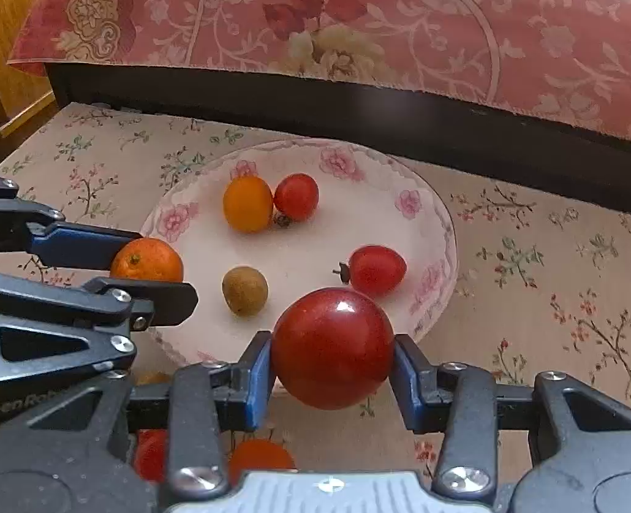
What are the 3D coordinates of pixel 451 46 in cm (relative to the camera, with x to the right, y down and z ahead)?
(9.0, -14.0, 27.3)

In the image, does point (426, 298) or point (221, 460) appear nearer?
point (221, 460)

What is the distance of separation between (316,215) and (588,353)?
18.7 centimetres

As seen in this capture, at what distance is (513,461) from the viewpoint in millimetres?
188

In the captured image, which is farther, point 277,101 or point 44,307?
point 277,101

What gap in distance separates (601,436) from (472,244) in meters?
0.225

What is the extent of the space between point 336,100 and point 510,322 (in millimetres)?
203

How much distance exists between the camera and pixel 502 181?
12.41 inches

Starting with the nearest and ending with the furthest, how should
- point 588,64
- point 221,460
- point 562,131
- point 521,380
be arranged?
point 221,460 → point 521,380 → point 588,64 → point 562,131

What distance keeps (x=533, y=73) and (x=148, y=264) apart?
0.843ft

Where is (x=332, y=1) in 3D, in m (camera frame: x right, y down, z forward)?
(0.011, -0.180, 0.289)

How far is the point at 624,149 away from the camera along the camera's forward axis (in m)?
0.257

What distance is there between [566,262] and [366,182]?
0.141m

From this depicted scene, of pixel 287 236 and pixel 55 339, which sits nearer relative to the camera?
pixel 55 339

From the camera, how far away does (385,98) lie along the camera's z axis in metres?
0.314

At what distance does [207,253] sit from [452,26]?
21.9cm

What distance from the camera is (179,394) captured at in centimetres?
8.4

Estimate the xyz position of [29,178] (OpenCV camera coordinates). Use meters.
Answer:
(-0.263, -0.069, 0.356)

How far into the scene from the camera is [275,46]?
0.321m

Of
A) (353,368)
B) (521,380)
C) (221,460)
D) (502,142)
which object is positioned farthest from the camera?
(502,142)

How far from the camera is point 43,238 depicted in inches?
6.00

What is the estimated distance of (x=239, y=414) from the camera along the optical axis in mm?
96

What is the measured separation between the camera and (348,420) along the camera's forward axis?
214 millimetres
